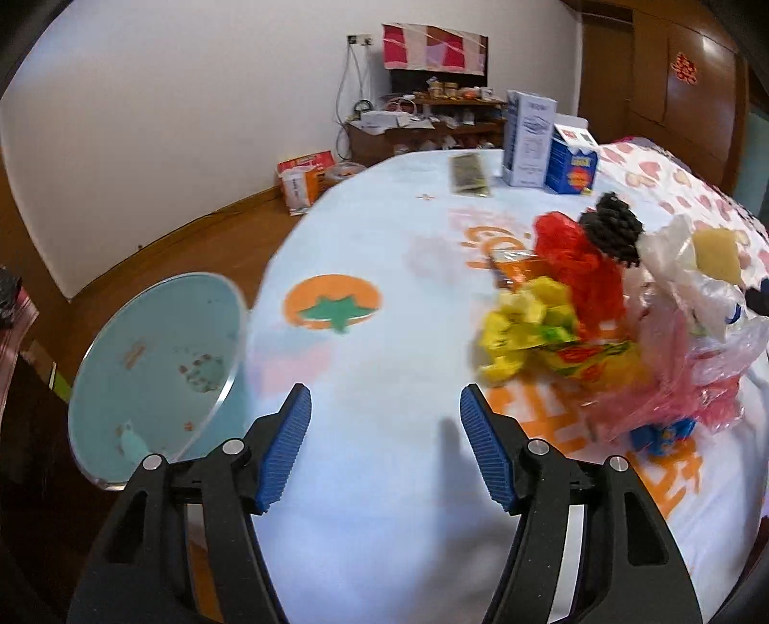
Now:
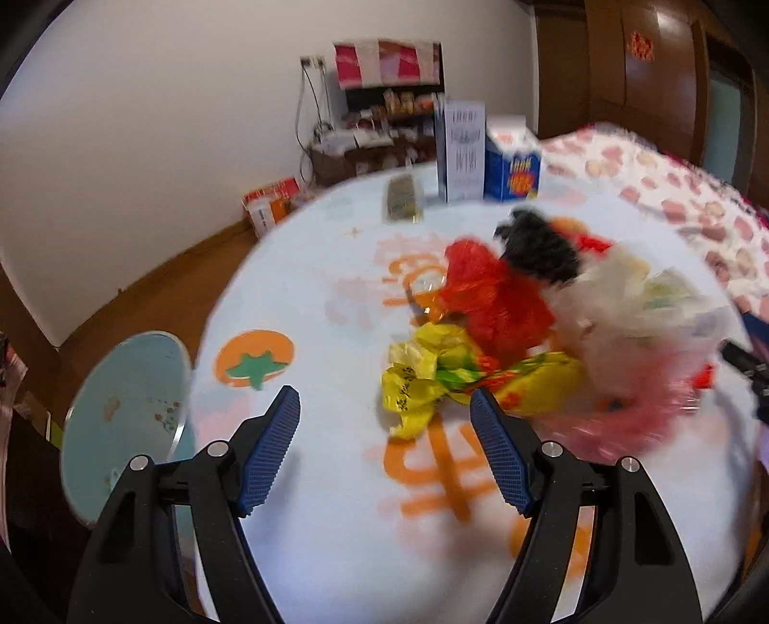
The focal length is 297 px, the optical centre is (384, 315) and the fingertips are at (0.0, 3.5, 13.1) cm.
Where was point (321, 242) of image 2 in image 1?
[394, 202]
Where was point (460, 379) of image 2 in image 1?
[559, 336]
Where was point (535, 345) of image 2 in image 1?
[616, 320]
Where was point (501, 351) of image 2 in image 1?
[590, 320]
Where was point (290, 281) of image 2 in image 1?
[366, 233]
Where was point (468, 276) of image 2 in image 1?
[562, 245]
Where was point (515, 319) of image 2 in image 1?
[601, 293]
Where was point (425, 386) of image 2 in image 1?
[526, 333]
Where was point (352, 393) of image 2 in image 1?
[442, 341]
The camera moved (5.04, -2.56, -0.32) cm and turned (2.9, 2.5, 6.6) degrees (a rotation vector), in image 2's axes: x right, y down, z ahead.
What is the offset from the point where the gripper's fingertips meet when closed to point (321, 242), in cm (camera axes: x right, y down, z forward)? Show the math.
Match in image 1: (394, 202)
Lens distortion: small
Corrected for the turn = (394, 202) rotated by (-2.9, -2.5, -6.6) degrees = (369, 219)
Shift in x = 369 - 321 = 48 px
Pixels from centre = 369 - 384 = -15 px
Depth = (focal length * move right - pixels from centre * move ahead) / shift = (297 * 5.04 - (-15) * (-0.32)) / 48 = (1496.88 - 4.8) / 48 = 1492.08 / 48 = 31.1 cm
Right of the camera ≈ -6.9 cm
Down from the camera ≈ -8.0 cm
From the fingertips = (right, down, depth) - fingertips = (-6.9, -8.0, 31.1) - (0.0, 3.5, 13.1) = (-6.9, -11.5, 18.0) cm
Would closing now pinch that exact spot? no
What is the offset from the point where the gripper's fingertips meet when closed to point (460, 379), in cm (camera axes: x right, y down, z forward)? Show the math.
Match in image 1: (559, 336)
Lens distortion: too large to triangulate
Depth by eye ≈ 14.2 cm
Right of the camera ≈ 3.7 cm
Down from the camera ≈ 3.2 cm
From the fingertips = (right, down, depth) - fingertips = (3.7, 3.2, 14.2) - (0.0, 3.5, 13.1) = (3.7, -0.3, 1.1) cm
Would closing now pinch that exact spot? maybe
